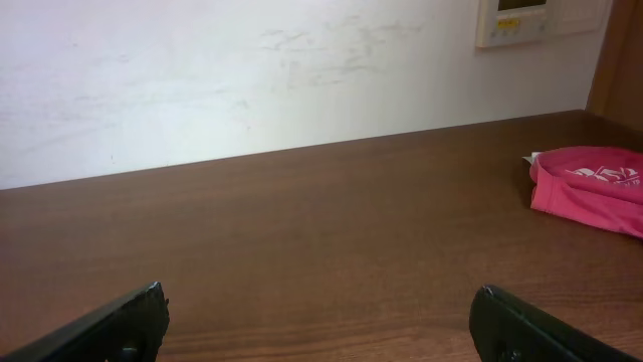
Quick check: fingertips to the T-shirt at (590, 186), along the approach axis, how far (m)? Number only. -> 0.259
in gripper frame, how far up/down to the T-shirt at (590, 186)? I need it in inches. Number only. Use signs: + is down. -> 3.4
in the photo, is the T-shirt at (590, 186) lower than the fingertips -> no
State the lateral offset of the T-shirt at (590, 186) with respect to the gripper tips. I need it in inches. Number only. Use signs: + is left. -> -12.0
